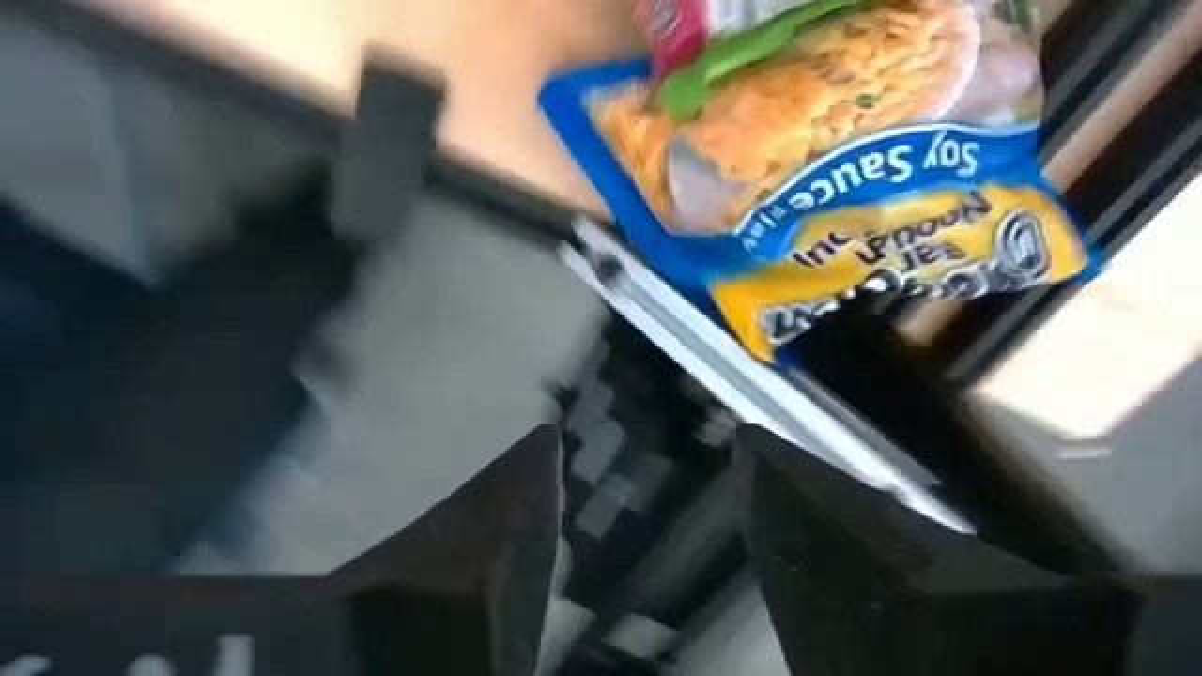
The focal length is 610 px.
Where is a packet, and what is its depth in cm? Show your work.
Location: (823, 184)
Endpoints: (622, 227), (1039, 114)
Size in pixels = √((1039 − 622)² + (227 − 114)²) = 432 px
True size ≈ 12.3 cm
Depth = focal length × true size ÷ size in pixels = 610 × 12.3 ÷ 432 = 17.4 cm
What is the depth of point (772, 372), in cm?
18.2
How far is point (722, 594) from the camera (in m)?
0.328
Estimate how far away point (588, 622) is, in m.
0.337
